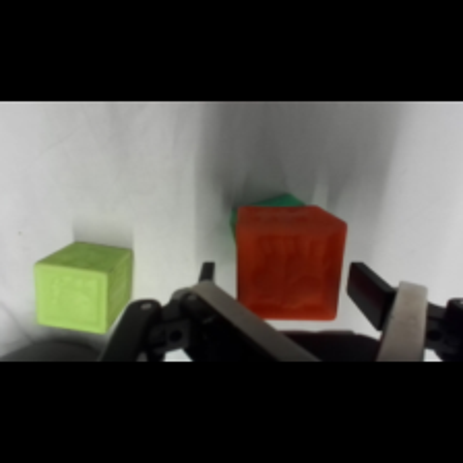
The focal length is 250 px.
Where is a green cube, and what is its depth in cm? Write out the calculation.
Pixel: (83, 286)
Edge pixels: (77, 330), (88, 244)
Size in the image = sqrt((88 - 77)**2 + (330 - 244)**2) = 87 px
Real size ~ 7.2 cm
Distance from the camera = focal length * real size / size in the image = 250 * 7.2 / 87 = 20.7 cm
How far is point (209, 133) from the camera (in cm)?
20.6
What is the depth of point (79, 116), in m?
0.20
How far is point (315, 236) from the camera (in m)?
0.13
